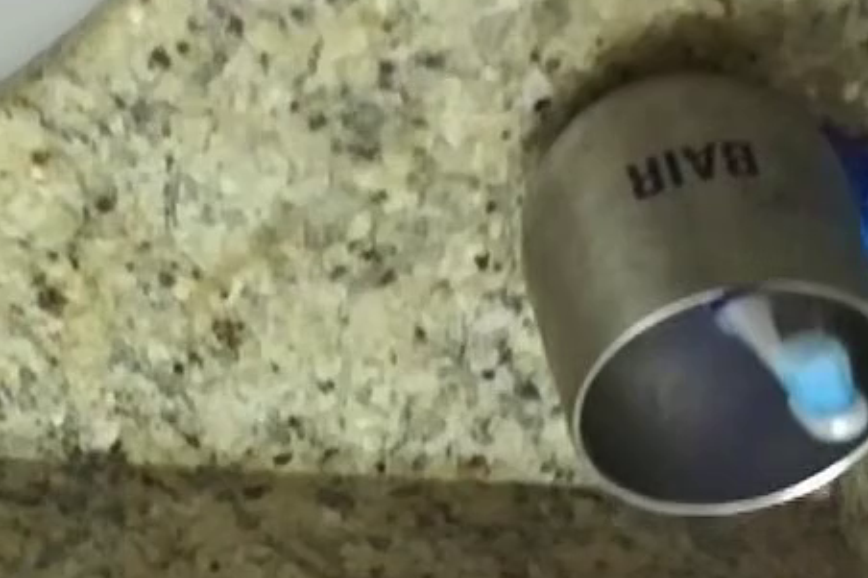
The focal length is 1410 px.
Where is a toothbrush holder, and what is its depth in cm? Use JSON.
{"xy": [680, 248], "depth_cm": 33.0}
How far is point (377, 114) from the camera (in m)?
0.412
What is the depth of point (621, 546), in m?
0.501
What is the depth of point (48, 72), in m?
0.409
